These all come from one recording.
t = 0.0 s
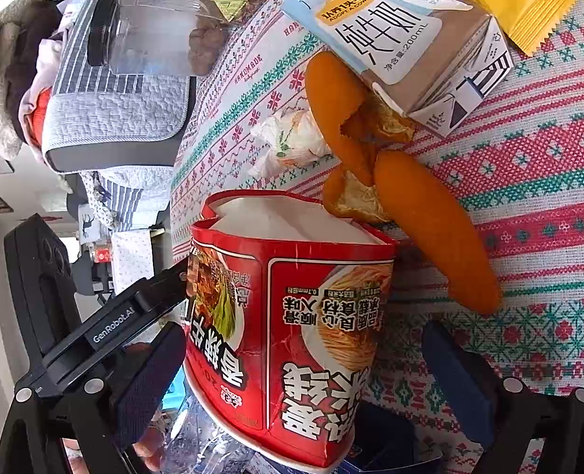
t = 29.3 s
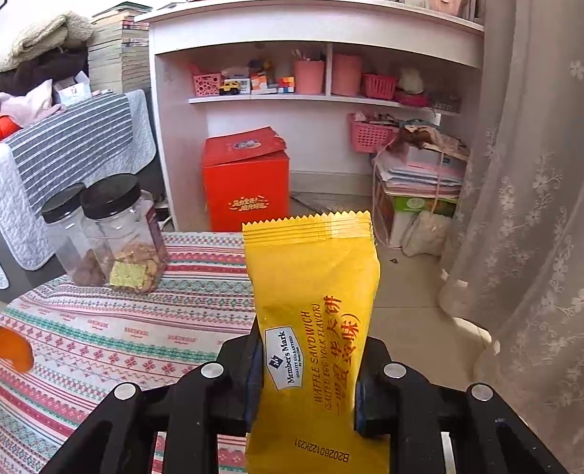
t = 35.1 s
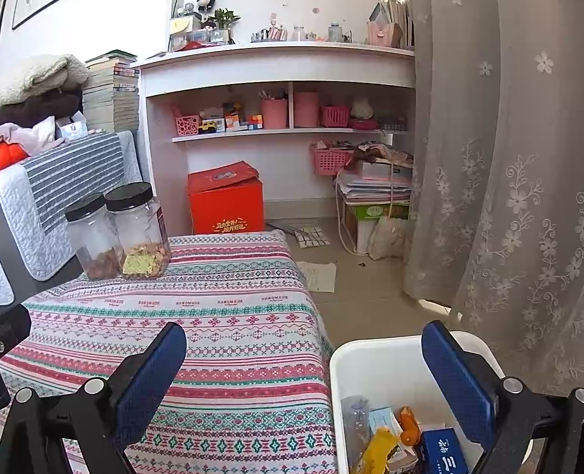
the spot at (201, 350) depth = 352 millimeters
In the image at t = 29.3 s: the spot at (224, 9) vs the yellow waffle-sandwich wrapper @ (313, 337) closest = the yellow waffle-sandwich wrapper @ (313, 337)
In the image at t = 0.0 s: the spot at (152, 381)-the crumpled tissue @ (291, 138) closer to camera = the spot at (152, 381)
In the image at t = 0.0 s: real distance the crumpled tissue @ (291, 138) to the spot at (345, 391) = 122 millimeters
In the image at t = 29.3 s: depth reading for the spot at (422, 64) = 791 millimeters
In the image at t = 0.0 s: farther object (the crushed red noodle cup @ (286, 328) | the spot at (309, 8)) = the spot at (309, 8)
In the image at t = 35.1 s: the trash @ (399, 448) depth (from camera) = 330 millimeters
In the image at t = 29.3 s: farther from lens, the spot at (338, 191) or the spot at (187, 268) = the spot at (338, 191)
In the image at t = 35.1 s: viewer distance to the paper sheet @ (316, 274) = 984 millimeters
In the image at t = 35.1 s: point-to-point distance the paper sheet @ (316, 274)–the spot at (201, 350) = 665 millimeters
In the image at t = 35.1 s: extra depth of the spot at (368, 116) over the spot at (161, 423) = 790 millimeters
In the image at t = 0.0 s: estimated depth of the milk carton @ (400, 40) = 85 millimeters
